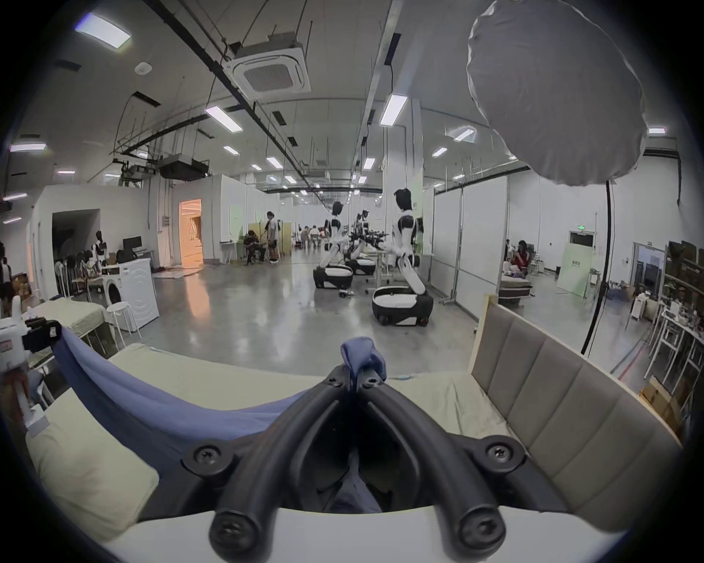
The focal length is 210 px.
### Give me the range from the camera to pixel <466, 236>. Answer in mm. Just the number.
2651

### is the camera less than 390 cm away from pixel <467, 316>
Yes.

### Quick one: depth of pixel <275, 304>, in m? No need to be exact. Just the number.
3.04

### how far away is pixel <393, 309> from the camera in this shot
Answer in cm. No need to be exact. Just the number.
226

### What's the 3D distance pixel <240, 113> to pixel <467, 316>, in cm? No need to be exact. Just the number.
811

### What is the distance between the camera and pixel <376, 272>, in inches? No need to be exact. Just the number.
174

